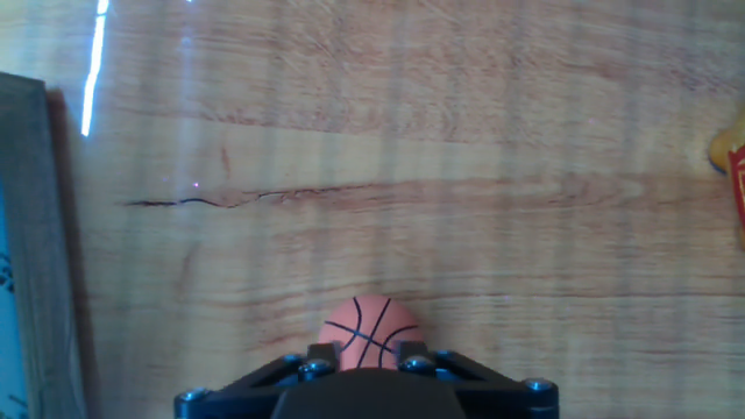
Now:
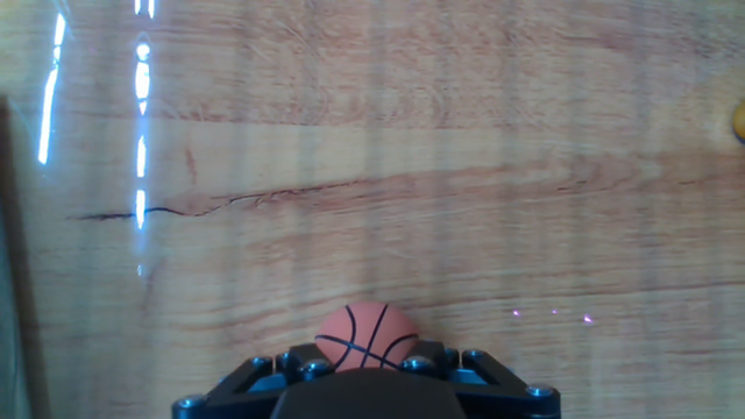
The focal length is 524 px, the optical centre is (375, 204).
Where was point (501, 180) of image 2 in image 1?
[498, 191]
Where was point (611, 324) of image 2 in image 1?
[586, 323]
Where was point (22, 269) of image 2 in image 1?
[75, 246]
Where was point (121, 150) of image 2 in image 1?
[165, 146]
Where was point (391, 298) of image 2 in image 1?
[396, 289]
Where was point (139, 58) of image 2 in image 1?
[182, 63]
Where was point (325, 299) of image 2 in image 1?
[338, 287]
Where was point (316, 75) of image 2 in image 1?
[339, 87]
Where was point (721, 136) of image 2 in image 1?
[698, 162]
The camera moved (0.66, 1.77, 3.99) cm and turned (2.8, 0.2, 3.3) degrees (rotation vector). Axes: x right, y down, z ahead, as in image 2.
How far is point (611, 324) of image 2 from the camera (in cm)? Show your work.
In image 1: (586, 323)
Lens distortion: small
With the camera's turn undone = (586, 323) rotated by (-2.8, -0.2, -3.3) degrees = (594, 338)
Shift in x = 594 - 611 = -17 px
Pixels from centre = 594 - 375 = 219 px
Depth = (focal length * move right - pixels from centre * move ahead) / shift = (524 * 0.66 - 219 * 3.99) / (-17) = (345.84 - 873.81) / (-17) = -527.97 / (-17) = 31.1 cm
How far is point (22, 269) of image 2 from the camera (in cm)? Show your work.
In image 1: (75, 246)
Lens distortion: small
With the camera's turn undone = (75, 246) rotated by (-2.8, -0.2, -3.3) degrees = (74, 289)
Shift in x = 74 - 22 = 52 px
Pixels from centre = 74 - 375 = -301 px
Depth = (focal length * move right - pixels from centre * move ahead) / shift = (524 * 0.66 - (-301) * 3.99) / 52 = (345.84 - (-1200.99)) / 52 = 1546.83 / 52 = 29.7 cm
